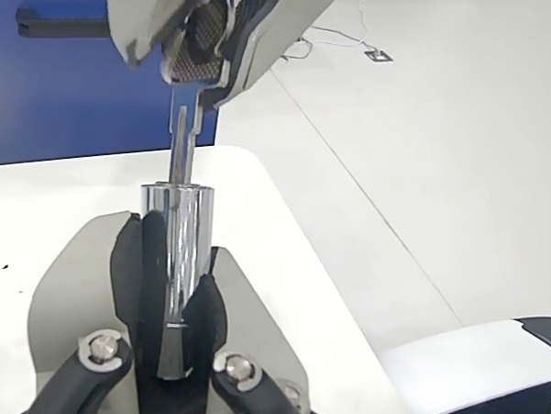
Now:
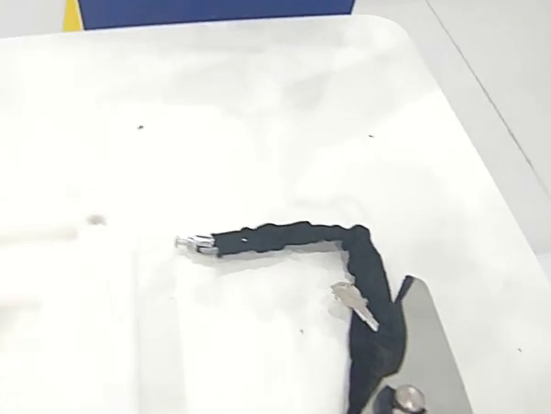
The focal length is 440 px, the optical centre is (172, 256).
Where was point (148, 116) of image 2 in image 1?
[15, 255]
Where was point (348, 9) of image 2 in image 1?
[211, 140]
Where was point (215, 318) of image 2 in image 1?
out of view
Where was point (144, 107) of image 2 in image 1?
[11, 246]
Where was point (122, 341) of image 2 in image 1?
out of view
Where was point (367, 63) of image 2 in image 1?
[224, 191]
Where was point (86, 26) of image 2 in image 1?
out of view
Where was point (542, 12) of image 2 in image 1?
[401, 115]
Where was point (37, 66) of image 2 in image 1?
out of view
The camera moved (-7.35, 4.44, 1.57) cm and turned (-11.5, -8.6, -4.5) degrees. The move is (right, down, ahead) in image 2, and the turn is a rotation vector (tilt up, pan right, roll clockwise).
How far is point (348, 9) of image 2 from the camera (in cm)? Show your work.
In image 1: (211, 140)
Lens distortion: too large to triangulate
Depth ~ 63.1 cm
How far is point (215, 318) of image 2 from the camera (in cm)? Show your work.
In image 1: out of view, so can't triangulate
Depth ~ 37.0 cm
